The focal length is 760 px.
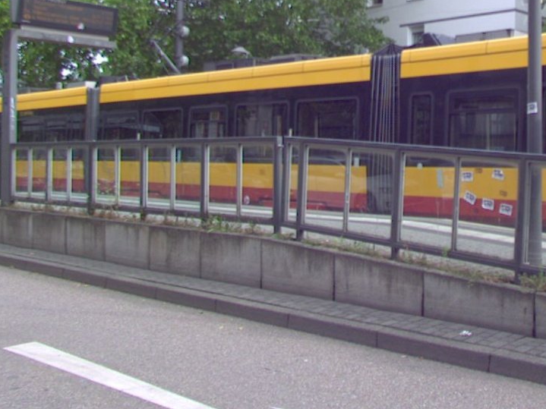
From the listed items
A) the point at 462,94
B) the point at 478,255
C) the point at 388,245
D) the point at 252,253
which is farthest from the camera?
the point at 462,94

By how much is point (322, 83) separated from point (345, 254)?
9.05 meters

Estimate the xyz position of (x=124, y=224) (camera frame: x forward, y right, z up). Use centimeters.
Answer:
(933, -171, -22)

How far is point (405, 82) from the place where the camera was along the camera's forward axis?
13597mm

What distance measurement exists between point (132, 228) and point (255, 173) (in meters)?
7.70

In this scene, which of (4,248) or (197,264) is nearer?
(197,264)

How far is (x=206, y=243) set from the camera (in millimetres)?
8065

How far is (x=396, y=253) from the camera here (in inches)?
246

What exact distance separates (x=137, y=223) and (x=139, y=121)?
643 inches

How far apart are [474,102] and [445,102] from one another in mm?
2453

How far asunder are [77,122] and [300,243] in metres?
17.6

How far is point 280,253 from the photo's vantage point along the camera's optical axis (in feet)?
23.6

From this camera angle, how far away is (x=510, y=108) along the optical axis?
1444 cm

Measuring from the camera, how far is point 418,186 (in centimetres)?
1329

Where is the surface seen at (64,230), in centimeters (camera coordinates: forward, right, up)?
(1049, -267, -31)

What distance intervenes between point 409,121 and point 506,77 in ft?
6.86

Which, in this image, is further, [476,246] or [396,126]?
[396,126]

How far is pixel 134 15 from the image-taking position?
38.1 m

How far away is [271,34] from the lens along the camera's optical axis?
119 feet

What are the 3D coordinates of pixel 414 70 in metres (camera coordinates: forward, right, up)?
(13.35, 2.54, 2.35)

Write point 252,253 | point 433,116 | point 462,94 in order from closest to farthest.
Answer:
point 252,253
point 462,94
point 433,116

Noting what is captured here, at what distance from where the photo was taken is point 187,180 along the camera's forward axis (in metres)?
18.6

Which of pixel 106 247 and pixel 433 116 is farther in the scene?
pixel 433 116
